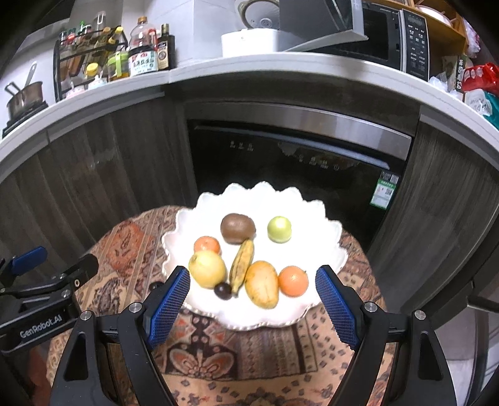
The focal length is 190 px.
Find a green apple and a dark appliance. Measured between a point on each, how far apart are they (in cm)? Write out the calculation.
Green apple: pixel (279, 226), depth ≈ 33.4 cm
Dark appliance: pixel (349, 164), depth ≈ 36.0 cm
Offset across the image ≈ 20.2 cm
Depth offset = 36.0 - 33.4 = 2.6 cm
Total distance = √(offset across the image² + depth offset²) = √(20.2² + 2.6²) = 20.4 cm
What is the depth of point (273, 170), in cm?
47.5
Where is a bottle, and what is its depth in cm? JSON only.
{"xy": [167, 62], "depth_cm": 50.1}
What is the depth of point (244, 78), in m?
0.36
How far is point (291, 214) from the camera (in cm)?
36.9
